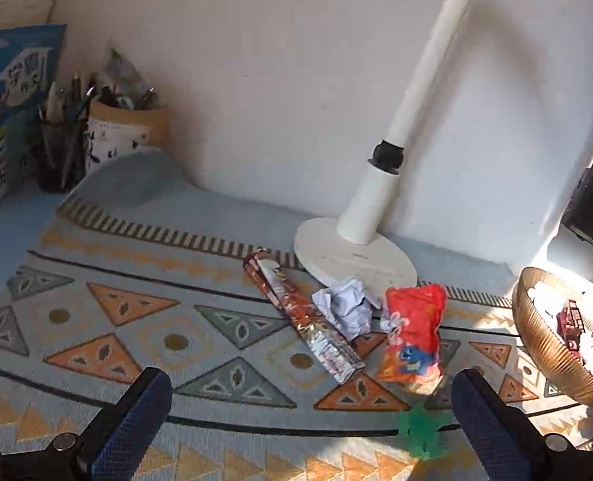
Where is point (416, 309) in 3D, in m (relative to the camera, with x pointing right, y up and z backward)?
(0.097, -0.055, -0.255)

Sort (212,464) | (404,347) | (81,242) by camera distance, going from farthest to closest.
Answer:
(81,242)
(404,347)
(212,464)

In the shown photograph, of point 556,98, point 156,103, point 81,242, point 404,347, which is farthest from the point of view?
point 556,98

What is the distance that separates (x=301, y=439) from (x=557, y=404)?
13.06 inches

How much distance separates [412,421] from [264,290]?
6.77 inches

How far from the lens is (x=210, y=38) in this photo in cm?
34.1

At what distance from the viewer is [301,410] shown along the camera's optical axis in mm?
211

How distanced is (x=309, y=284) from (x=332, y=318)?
0.230 feet

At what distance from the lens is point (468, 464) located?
0.195 meters

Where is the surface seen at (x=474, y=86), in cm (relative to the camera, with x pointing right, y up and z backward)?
(24.0, 21.9, -38.1)

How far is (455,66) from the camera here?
0.367m

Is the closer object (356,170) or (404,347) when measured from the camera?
(404,347)

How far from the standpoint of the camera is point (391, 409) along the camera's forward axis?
0.758 ft

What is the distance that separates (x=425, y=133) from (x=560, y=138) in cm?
26.5

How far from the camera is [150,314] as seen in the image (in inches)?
9.58

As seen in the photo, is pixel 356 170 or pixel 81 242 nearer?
pixel 81 242

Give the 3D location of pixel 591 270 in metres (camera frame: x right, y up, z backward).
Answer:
(0.714, -0.051, -0.580)

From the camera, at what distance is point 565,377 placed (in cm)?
25.6

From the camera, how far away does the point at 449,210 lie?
0.485 meters

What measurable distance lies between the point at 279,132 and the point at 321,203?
0.117 metres

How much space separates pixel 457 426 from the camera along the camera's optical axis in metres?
0.228

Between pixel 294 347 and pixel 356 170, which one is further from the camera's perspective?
pixel 356 170

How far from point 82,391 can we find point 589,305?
67.5 cm
